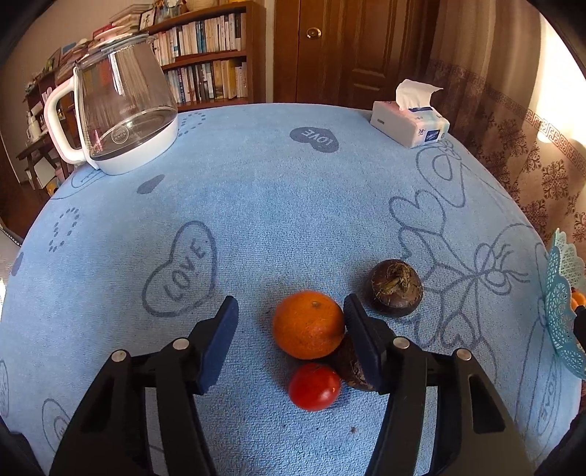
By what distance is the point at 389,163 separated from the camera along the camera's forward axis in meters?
0.25

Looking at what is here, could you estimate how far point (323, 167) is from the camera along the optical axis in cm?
23.6

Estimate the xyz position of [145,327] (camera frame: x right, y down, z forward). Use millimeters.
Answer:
(-100, 59, 123)

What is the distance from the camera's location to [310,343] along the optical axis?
101 mm

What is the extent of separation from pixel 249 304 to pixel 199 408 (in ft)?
0.25

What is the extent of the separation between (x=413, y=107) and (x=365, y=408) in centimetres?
39.5

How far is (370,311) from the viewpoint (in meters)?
0.14

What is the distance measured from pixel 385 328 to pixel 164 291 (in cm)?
14.2

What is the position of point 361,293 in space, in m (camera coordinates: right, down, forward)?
(0.049, 0.036, 0.148)

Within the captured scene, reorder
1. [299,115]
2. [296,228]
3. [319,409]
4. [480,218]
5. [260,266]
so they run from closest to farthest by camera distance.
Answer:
[319,409] < [260,266] < [296,228] < [480,218] < [299,115]

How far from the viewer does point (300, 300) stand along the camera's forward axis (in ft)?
0.37

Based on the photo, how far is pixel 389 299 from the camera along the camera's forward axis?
12.6 cm

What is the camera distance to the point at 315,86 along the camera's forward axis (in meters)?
1.01

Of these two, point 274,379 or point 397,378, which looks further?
point 274,379

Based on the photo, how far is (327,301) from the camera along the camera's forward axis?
0.368 feet

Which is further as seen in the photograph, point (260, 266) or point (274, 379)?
point (260, 266)

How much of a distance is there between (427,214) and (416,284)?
0.10 m
